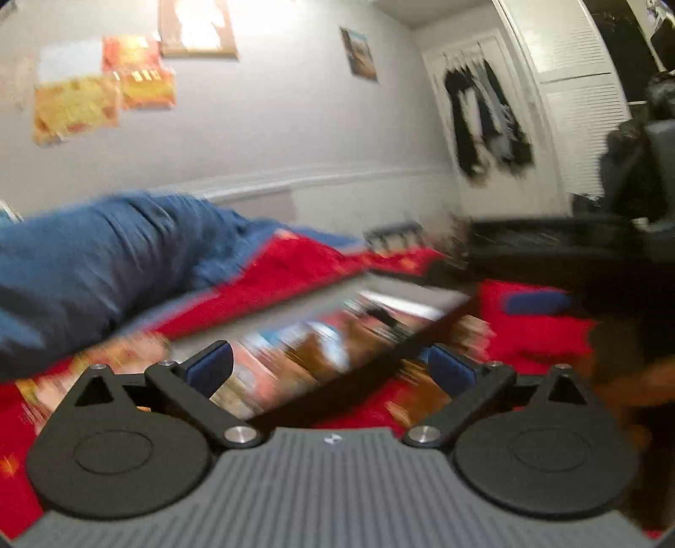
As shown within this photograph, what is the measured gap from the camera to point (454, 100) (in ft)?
8.64

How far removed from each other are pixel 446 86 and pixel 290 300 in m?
3.14

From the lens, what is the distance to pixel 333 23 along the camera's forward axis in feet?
5.90

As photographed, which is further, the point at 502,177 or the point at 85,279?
the point at 502,177

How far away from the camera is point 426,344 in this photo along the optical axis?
27.3 centimetres

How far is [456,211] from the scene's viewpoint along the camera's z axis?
2.89m

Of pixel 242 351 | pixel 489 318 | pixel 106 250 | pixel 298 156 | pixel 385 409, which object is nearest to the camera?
pixel 385 409

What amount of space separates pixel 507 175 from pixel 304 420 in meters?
3.04

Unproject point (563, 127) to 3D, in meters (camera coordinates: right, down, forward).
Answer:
(1.621, -0.999, 1.618)

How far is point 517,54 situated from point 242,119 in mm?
2057

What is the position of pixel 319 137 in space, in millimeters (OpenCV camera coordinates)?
(-84, -746, 1689)

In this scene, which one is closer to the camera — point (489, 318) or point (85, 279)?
point (489, 318)

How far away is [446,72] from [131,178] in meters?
3.01

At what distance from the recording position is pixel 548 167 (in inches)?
88.20

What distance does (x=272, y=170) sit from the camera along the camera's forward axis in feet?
4.83

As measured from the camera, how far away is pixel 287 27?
4.981ft

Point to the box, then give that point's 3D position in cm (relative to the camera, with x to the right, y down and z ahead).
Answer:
[382,358], at (3.9, 7.3, 24.6)

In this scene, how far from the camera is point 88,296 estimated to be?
0.45 metres
